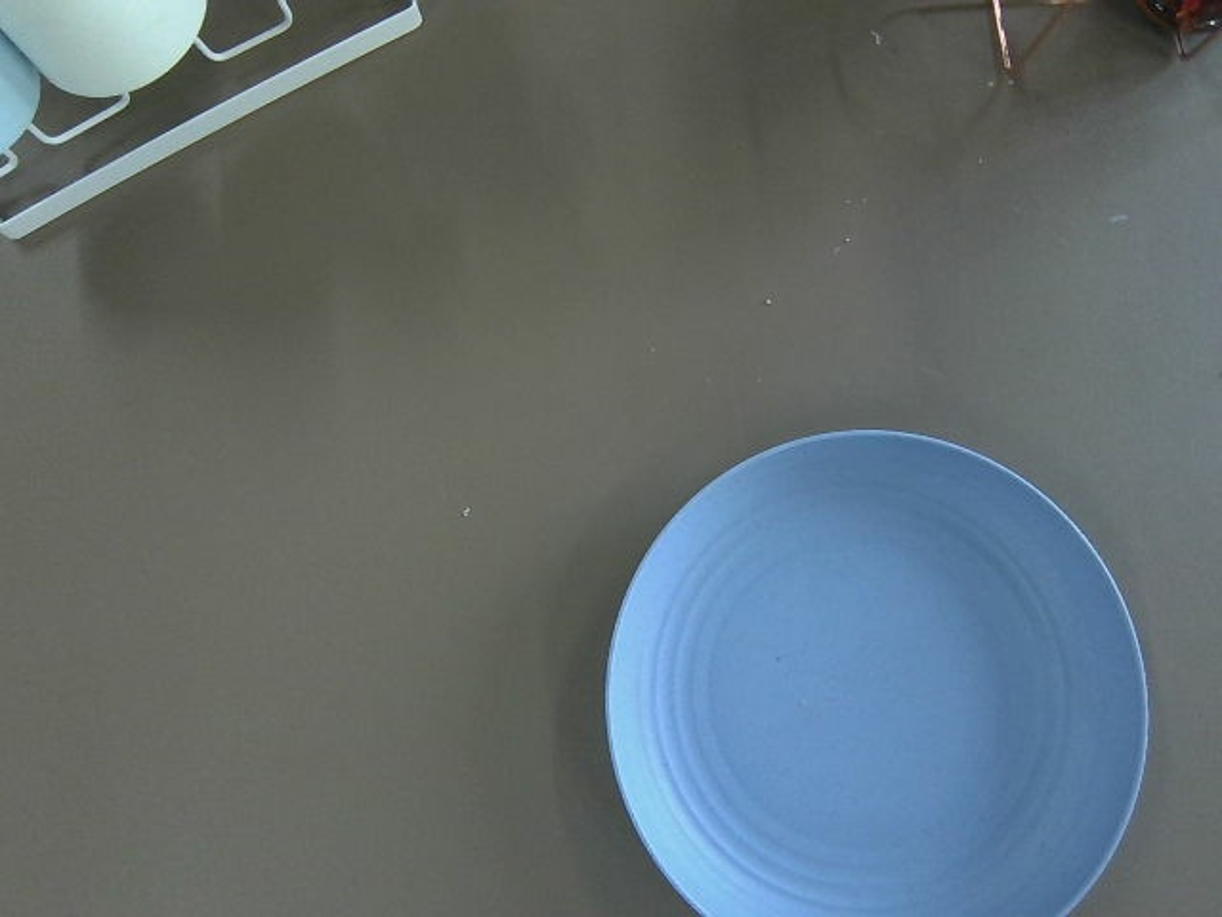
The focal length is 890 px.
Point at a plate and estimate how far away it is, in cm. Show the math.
Location: (875, 679)
Opposite edges: (608, 674), (1142, 674)
Apparent size = 1142 - 608 = 534 px
Physical size: about 22.7 cm
Depth = focal length * physical size / apparent size = 890 * 22.7 / 534 = 37.8 cm
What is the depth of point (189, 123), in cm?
42.5
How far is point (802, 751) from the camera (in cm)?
39.0
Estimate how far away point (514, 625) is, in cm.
40.1
